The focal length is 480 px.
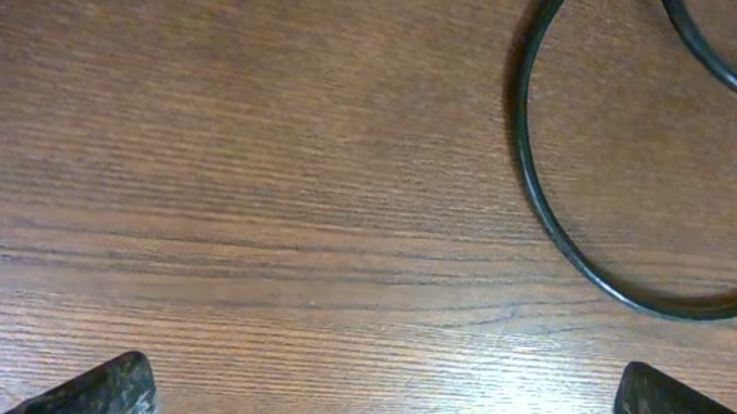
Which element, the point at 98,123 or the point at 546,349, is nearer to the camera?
the point at 98,123

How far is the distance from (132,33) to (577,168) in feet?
0.523

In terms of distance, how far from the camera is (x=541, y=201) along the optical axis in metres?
0.176

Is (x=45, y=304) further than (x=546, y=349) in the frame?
No

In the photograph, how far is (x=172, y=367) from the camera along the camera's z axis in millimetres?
167

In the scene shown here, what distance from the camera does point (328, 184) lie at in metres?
0.166

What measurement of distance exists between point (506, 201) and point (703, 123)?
9.1cm

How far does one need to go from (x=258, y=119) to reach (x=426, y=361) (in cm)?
10.8

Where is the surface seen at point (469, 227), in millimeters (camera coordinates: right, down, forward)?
(38, 8, 177)

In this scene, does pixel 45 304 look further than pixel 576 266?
No

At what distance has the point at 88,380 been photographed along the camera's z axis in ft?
0.257

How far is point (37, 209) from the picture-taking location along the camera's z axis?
153mm

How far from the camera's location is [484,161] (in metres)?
0.174

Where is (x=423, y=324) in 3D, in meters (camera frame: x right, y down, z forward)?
(0.021, 0.044, 0.180)

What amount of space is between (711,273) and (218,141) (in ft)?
0.681

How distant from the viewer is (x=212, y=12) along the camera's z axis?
0.152 m

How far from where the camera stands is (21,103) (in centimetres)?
14.8

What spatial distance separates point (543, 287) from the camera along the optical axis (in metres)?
0.187

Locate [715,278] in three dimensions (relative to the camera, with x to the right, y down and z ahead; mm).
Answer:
(152, 31, 200)

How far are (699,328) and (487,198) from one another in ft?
0.394

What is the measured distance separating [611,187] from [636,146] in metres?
0.019
